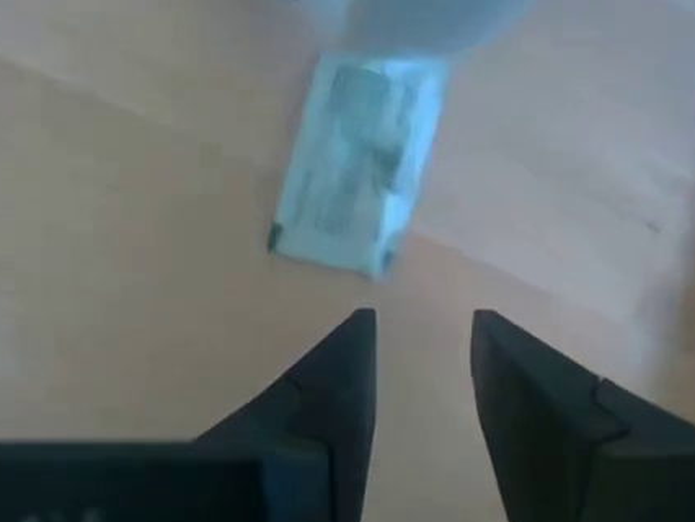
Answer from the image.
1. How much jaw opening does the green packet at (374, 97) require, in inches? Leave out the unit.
1.3
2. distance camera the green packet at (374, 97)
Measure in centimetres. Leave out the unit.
13.1
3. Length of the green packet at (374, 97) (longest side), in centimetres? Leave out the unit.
5.3
